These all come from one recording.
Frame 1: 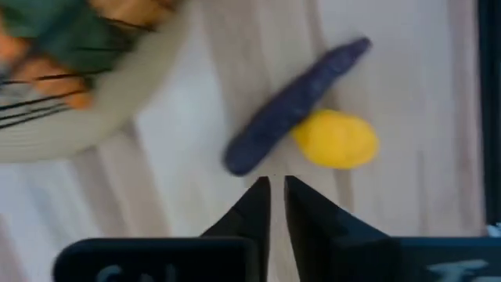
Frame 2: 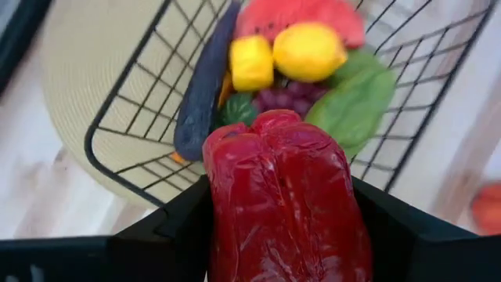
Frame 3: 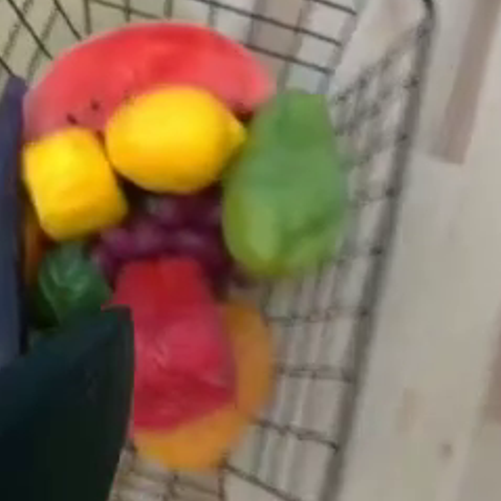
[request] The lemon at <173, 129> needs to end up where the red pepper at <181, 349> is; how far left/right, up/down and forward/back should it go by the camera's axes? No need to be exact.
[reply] right 11 mm, then down 99 mm, then back 49 mm
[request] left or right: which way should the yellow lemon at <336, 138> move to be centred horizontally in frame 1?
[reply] left
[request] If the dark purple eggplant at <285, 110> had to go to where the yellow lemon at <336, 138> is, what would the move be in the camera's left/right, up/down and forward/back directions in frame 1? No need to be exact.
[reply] right 40 mm, then down 23 mm, then back 5 mm
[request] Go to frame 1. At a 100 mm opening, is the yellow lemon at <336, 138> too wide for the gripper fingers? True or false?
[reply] false
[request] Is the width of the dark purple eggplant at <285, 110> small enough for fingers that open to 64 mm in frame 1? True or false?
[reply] true
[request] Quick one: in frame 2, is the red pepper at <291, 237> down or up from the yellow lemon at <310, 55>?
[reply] down
